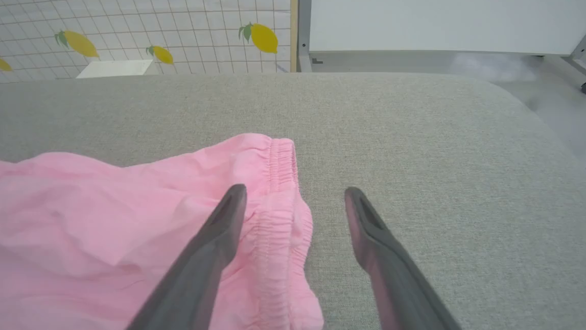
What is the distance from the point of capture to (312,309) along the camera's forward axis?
0.394ft

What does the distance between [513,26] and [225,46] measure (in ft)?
3.33

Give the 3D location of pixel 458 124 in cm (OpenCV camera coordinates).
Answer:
(18.1, -4.4, 28.0)

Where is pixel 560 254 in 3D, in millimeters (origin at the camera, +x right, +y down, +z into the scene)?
(199, 66, 182)

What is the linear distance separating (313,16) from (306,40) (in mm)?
77

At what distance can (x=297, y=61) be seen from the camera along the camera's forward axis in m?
0.88

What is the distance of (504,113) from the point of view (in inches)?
12.04

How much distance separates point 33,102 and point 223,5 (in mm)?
559

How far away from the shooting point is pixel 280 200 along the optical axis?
0.14 m

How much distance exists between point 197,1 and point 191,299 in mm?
834

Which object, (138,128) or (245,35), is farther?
(245,35)

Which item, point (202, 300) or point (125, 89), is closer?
point (202, 300)

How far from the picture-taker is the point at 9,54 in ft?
2.56

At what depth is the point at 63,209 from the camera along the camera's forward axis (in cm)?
14.8

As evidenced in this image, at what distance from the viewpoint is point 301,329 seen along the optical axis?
11.5 cm

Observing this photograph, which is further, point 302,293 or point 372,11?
point 372,11

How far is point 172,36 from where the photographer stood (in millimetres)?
762

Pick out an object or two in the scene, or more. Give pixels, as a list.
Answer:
- waistband (280, 190)
